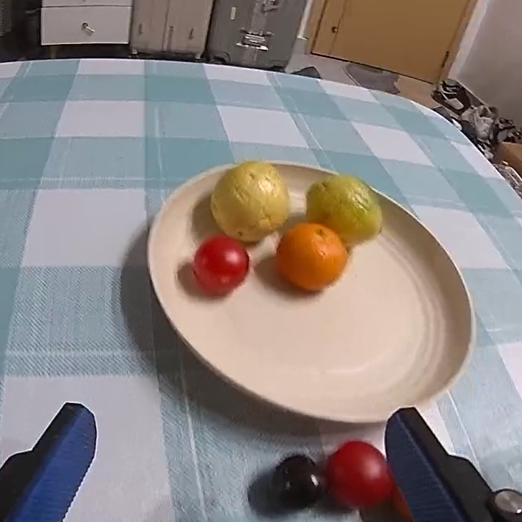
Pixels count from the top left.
Question: which is longer irl, the yellow fruit @ x=249, y=199 or the red tomato @ x=220, y=263
Answer: the yellow fruit

Question: Down or up in the picture: which way must the dark plum go to end up at the yellow fruit @ x=249, y=199?
Answer: up

Question: In the picture, would the red tomato @ x=220, y=263 be moved right or left to get to the cream plate @ x=365, y=359?
Answer: right

Question: Toward the yellow fruit @ x=249, y=199: does the dark plum go closer to the camera or farther from the camera?
Answer: farther

